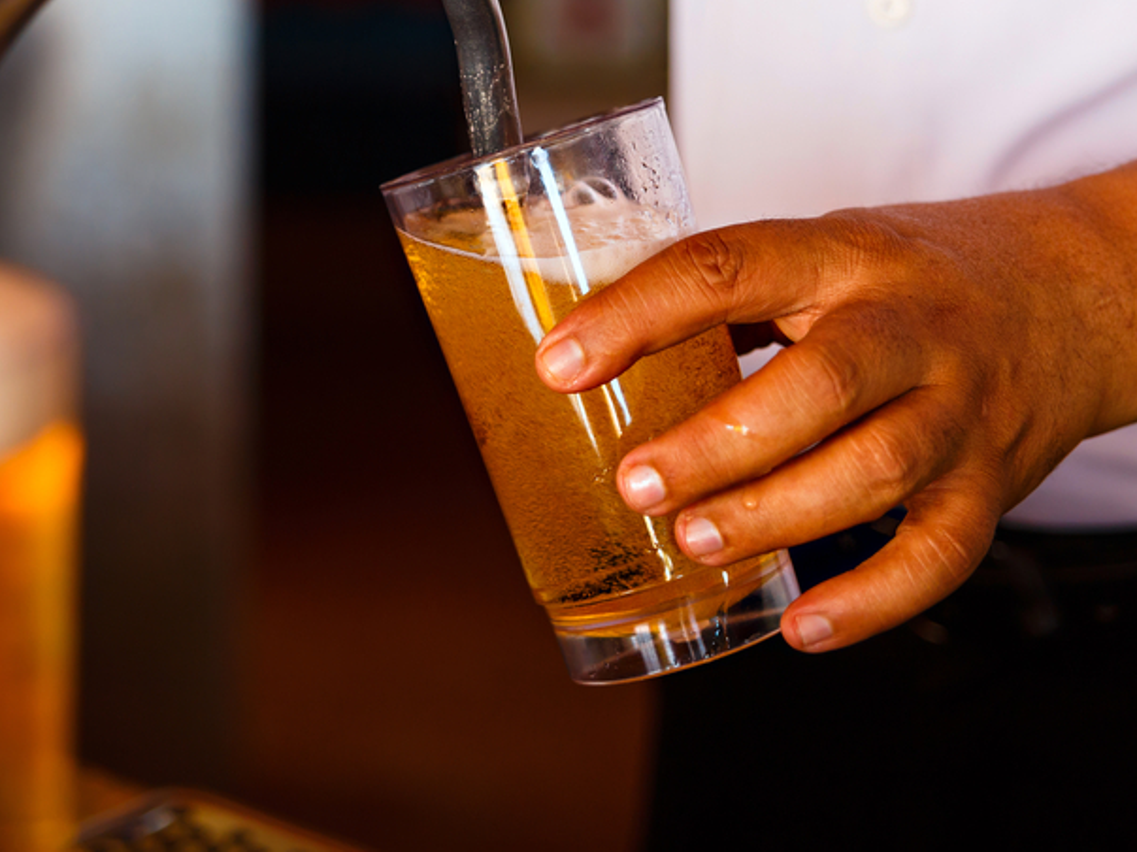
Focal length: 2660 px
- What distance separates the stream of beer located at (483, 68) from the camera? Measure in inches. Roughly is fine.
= 24
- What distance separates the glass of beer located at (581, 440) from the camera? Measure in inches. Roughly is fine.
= 24
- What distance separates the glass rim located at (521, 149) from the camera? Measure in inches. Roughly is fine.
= 24
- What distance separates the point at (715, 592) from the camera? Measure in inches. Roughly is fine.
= 25
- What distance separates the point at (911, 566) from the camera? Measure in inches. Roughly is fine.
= 24
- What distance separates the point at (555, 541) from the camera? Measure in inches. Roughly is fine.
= 25
